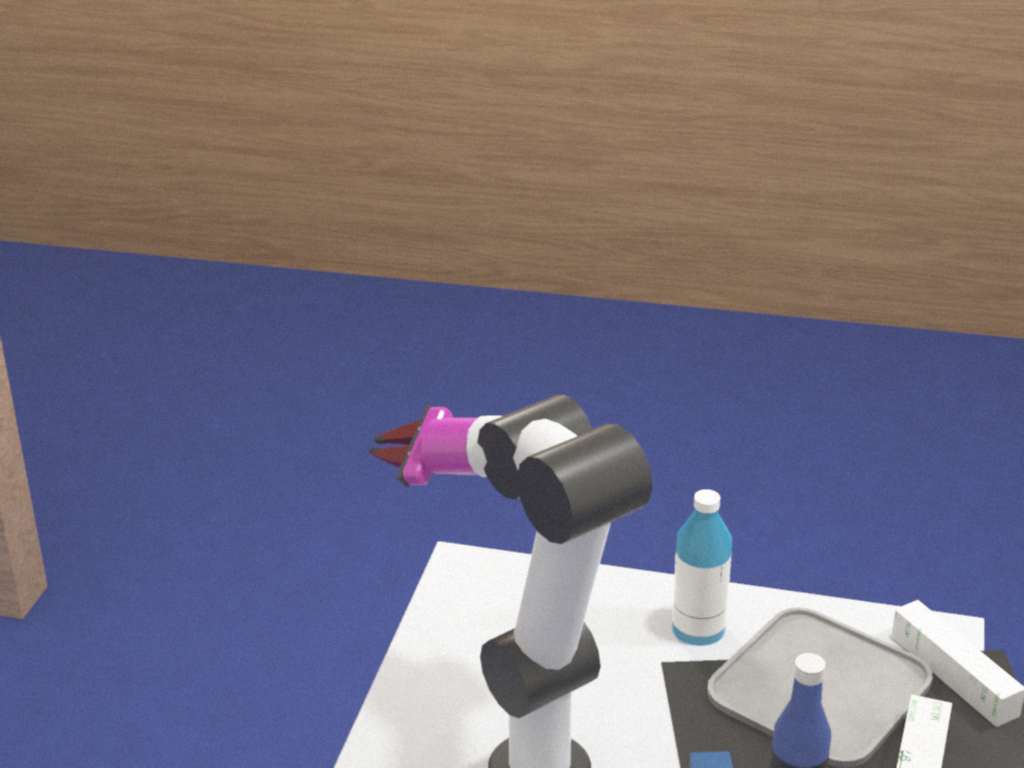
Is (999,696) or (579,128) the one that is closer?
(999,696)

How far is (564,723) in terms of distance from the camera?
182.3 cm

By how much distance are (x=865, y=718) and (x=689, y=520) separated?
31.0cm

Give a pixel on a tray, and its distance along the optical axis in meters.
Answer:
[851, 682], 2.039 meters

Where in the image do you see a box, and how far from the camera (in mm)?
[958,663], 2007 mm

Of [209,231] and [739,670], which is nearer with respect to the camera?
[739,670]

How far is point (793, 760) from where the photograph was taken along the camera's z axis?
176.0cm

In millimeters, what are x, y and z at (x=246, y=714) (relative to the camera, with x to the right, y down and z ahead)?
(-491, 611, 3123)

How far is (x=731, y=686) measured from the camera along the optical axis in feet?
6.673

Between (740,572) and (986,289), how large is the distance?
1.226 metres

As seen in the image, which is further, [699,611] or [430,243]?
[430,243]

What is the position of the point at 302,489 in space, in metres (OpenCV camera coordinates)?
(-0.464, 0.234, 3.740)

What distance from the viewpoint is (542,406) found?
182.6 cm

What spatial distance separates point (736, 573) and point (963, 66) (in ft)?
4.511

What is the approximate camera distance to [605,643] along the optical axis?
6.921ft

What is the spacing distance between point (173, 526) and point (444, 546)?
148.8cm

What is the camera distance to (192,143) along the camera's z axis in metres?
4.508

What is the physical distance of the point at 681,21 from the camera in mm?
4053

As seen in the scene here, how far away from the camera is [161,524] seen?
142.97 inches
